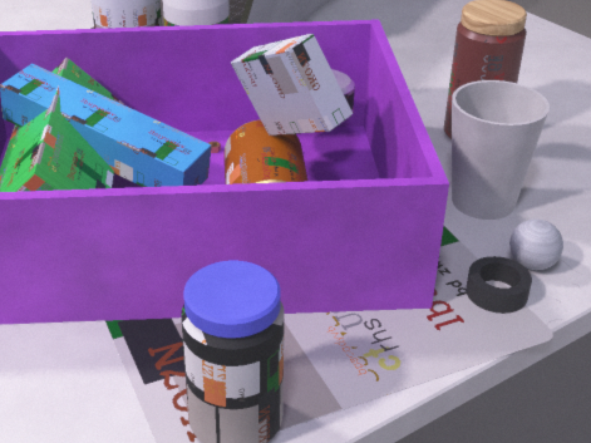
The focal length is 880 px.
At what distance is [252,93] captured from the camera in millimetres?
766

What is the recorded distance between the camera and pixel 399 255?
0.686 m

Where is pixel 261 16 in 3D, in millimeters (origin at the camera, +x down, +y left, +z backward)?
(-239, 39, -1027)

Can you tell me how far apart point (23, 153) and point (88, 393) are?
228mm

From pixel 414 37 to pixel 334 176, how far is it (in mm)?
357

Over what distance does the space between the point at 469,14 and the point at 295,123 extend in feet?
0.758

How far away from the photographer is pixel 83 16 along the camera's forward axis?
1191 millimetres

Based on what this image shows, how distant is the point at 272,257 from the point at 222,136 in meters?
0.286

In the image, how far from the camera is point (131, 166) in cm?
76.8

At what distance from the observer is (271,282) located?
0.555 m

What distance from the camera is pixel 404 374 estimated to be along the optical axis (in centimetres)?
66.1

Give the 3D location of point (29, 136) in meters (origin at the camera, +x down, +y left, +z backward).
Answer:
(-0.075, 0.235, -0.765)

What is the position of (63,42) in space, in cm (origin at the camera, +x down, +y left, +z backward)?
(-17.9, 23.1, -86.2)

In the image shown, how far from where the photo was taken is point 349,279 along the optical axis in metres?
0.696

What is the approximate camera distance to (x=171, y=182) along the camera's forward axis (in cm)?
75.6

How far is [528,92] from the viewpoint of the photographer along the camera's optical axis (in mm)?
804
